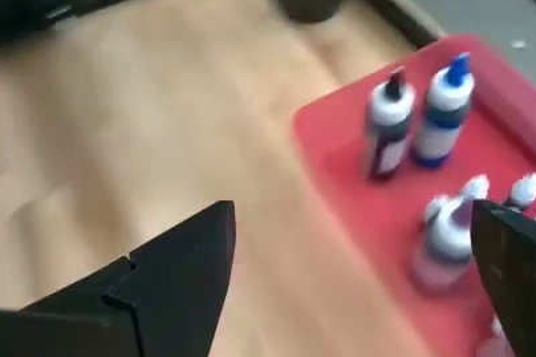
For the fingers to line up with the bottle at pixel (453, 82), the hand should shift 3 in right.
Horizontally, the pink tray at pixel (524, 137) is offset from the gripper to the right.
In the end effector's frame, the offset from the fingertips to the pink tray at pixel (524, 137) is 7 in right, 3 in down and 10 in forward.
